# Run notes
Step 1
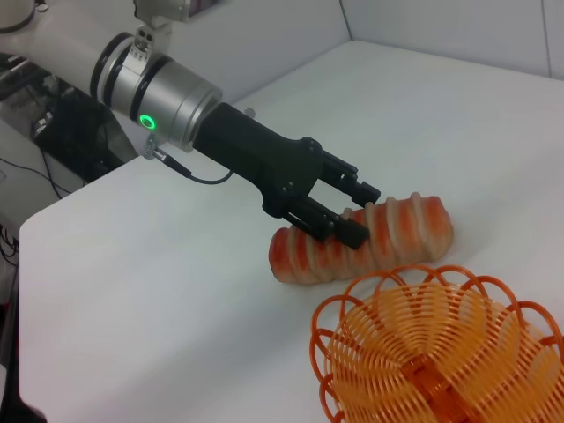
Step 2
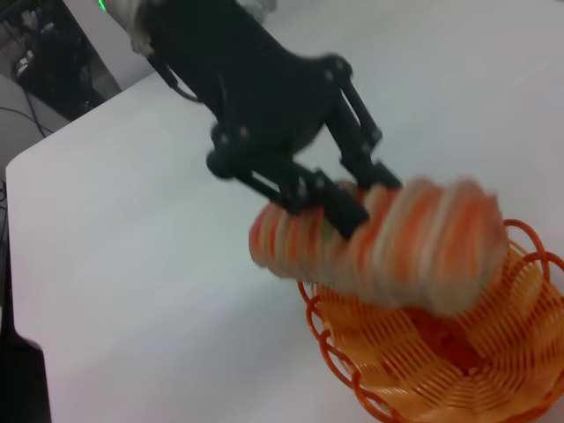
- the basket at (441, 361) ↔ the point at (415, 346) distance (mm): 15
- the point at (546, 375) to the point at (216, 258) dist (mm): 266
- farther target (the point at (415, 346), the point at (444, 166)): point at (444, 166)
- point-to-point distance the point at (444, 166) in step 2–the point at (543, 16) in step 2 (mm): 218
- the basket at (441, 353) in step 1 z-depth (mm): 325
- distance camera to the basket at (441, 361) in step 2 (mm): 280
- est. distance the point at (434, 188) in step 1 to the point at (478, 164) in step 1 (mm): 46
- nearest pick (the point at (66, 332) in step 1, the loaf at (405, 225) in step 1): loaf at (405, 225) in step 1
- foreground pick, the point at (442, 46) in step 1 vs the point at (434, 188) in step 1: point at (434, 188) in step 1
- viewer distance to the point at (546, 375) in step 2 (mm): 247
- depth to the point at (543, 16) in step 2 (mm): 512
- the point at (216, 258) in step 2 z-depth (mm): 441
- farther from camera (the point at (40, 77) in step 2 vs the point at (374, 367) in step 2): point at (40, 77) in step 2
